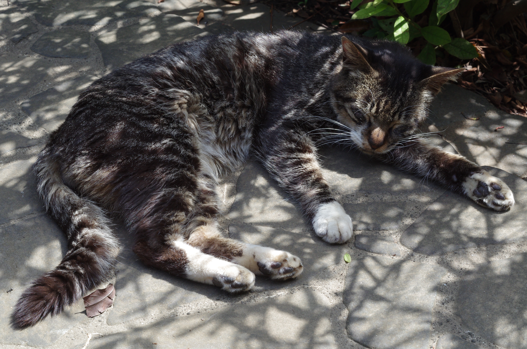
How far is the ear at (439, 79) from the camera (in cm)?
119.2
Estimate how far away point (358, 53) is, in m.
1.167
